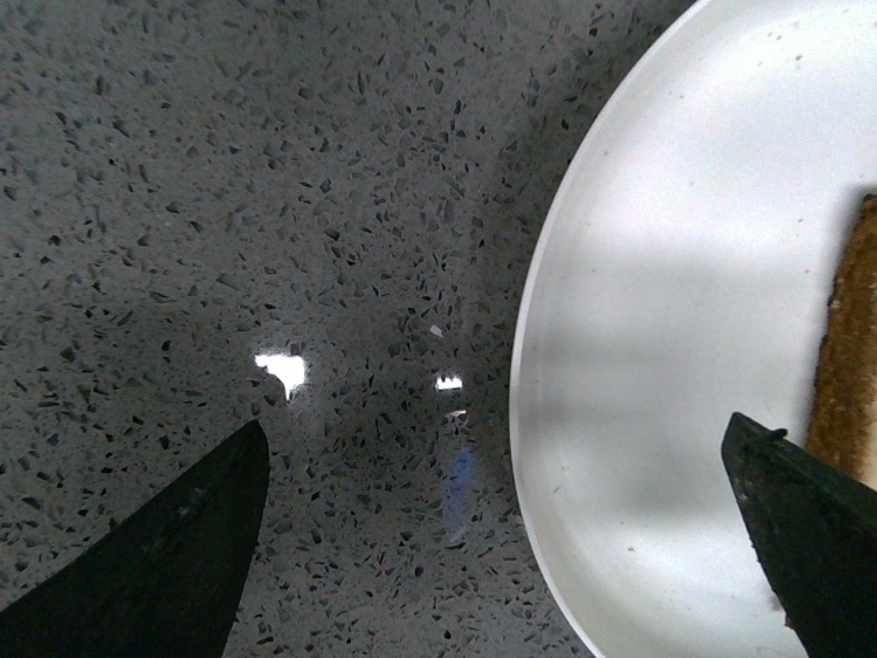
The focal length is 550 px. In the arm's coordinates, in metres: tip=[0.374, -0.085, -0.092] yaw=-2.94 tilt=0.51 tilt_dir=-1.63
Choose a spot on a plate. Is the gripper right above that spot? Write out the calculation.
Plate: at (707, 199)
Where the gripper would land: (473, 419)
Offset right in the picture ≈ 0.050 m
Offset up in the picture ≈ 0.049 m
Picture right, in the arm's axes = (cos(yaw), sin(yaw)) = (cos(-2.94), sin(-2.94)) = (-0.980, -0.200)
Picture up, in the arm's axes = (-sin(yaw), cos(yaw)) = (0.200, -0.980)
Move = offset right * picture right + offset up * picture up = 0.050 * (-0.980, -0.200) + 0.049 * (0.200, -0.980) = (-0.039, -0.058) m
Target = tip + move = (0.374, -0.085) + (-0.039, -0.058) = (0.335, -0.143) m
Length of the move = sqrt((-0.039)^2 + (-0.058)^2) = 0.070 m
Lined up (within 0.02 m)? 0.070 >= 0.02, so no
